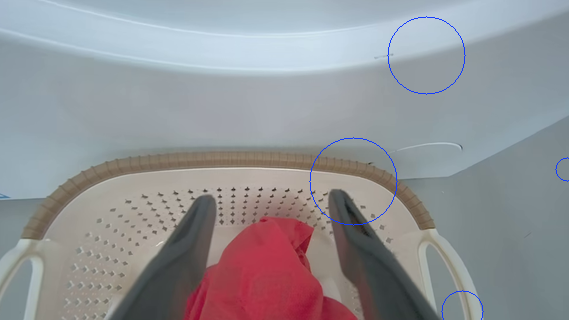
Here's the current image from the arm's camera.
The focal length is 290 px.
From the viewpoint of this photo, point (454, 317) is 317 mm away.
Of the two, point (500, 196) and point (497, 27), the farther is point (500, 196).
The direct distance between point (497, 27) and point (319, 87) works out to 87 mm.
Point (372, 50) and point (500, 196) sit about 374 mm from each other.
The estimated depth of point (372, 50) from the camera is 139 mm.
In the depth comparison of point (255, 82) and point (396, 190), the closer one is point (255, 82).
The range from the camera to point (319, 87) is 149 mm.
